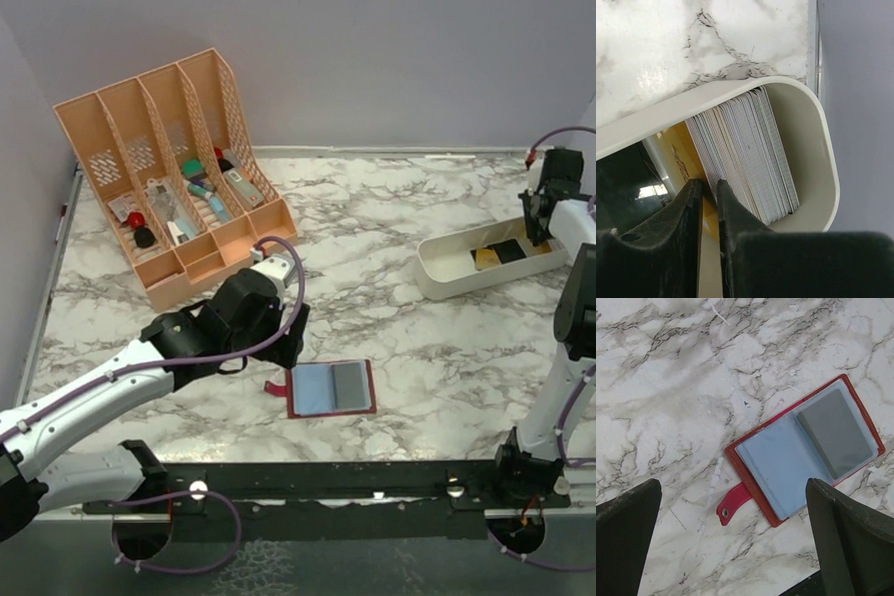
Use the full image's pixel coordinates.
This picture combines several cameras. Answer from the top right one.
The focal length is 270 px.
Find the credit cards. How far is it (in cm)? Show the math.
Position in the image: (746, 155)
Endpoints: (707, 177), (782, 148)
Apparent span = sqrt((782 - 707)**2 + (177 - 148)**2) = 80 px
True span ~ 4.7 cm
Depth = focal length * true span / apparent span = 270 * 4.7 / 80 = 15.9 cm
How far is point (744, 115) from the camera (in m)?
0.14
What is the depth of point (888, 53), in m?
0.20
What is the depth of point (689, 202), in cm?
10.4
